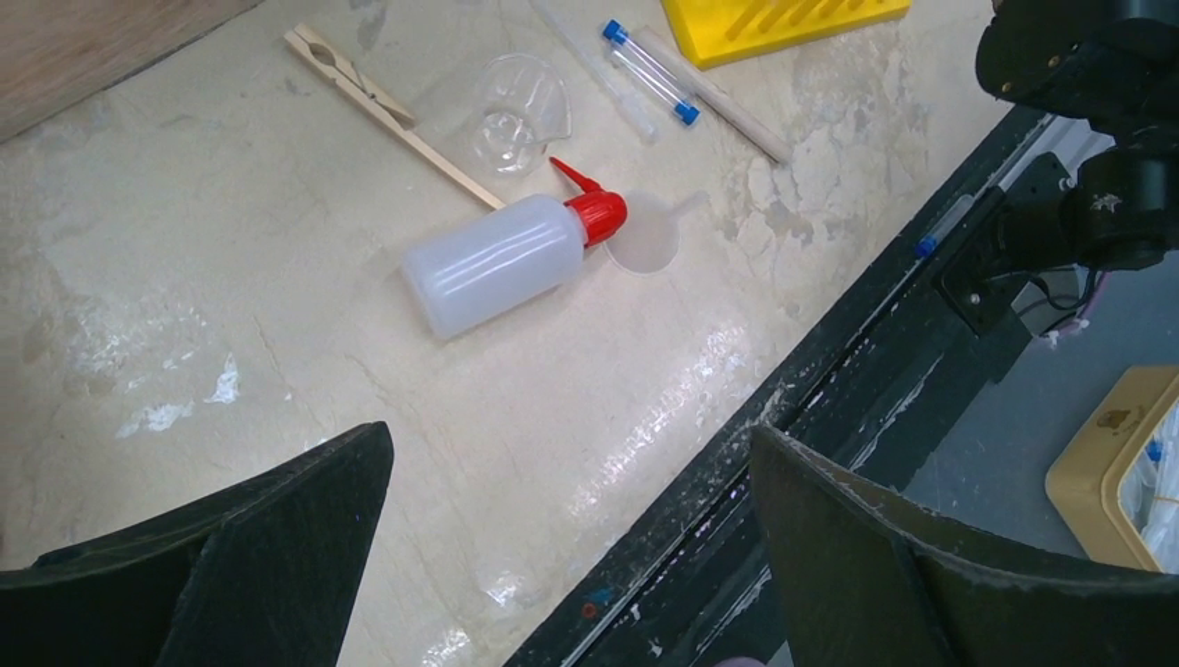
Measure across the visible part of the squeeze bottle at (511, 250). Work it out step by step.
True span ≈ 14.1 cm
Edges: (423, 307), (605, 190)
Span in the image = sqrt((605 - 423)^2 + (307 - 190)^2) = 216 px
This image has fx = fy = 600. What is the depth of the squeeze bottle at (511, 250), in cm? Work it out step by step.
Depth = focal length * true span / span in the image = 600 * 14.1 / 216 = 39.2 cm
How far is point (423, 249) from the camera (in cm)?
35.3
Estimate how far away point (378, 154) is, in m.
0.392
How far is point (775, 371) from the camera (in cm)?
47.2
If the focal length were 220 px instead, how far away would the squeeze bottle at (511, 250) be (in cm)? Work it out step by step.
Depth = focal length * true span / span in the image = 220 * 14.1 / 216 = 14.4 cm
